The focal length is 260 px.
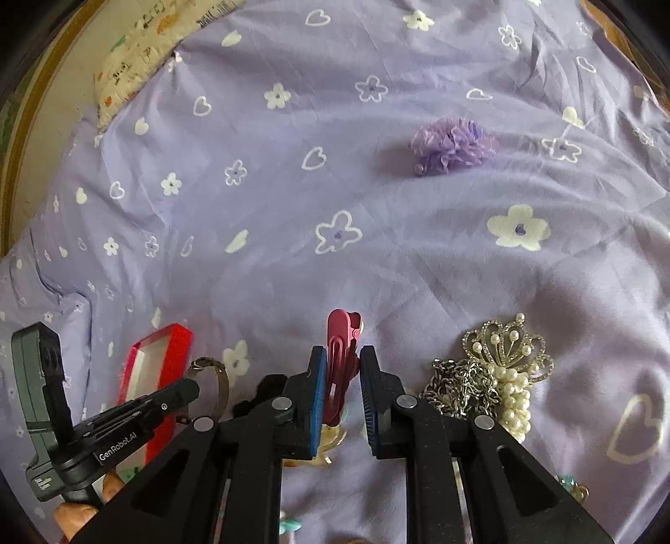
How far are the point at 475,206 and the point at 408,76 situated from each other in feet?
0.81

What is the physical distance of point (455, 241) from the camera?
0.506ft

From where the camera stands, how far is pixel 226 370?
20.6cm

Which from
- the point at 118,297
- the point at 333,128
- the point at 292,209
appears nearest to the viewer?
the point at 292,209

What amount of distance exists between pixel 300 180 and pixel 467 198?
0.20 m

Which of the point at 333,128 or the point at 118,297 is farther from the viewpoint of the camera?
the point at 118,297

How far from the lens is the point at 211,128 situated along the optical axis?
0.34 meters

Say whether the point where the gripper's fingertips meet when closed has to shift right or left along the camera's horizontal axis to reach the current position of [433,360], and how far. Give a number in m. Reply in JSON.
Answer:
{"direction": "right", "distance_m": 0.049}

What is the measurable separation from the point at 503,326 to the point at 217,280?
0.28 meters

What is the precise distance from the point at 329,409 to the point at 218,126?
44.1cm

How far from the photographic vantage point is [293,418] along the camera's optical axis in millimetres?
74

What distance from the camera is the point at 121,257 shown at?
1.379 feet

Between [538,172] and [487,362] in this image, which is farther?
[538,172]

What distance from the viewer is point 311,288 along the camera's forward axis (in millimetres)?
198

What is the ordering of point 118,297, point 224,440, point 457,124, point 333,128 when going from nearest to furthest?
point 224,440, point 457,124, point 333,128, point 118,297

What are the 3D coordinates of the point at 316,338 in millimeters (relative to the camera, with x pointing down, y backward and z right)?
(35, -174, -16)

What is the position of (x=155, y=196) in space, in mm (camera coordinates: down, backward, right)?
(-171, -372, -349)

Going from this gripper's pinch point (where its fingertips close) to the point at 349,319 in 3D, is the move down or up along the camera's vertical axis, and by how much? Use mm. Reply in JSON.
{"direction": "up", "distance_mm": 20}

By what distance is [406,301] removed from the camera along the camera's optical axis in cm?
15.3

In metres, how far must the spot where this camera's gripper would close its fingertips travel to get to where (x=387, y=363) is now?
0.03

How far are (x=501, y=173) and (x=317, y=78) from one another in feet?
0.94

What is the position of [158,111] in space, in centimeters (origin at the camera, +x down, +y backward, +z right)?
(-32.4, -30.2, -33.6)

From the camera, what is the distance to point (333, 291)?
0.608ft

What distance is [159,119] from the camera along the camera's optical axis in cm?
31.0

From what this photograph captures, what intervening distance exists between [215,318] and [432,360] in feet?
0.72

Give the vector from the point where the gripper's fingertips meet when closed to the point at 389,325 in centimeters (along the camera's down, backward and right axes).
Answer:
(-1.3, -2.3, 2.8)

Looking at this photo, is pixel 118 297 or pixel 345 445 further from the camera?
pixel 118 297
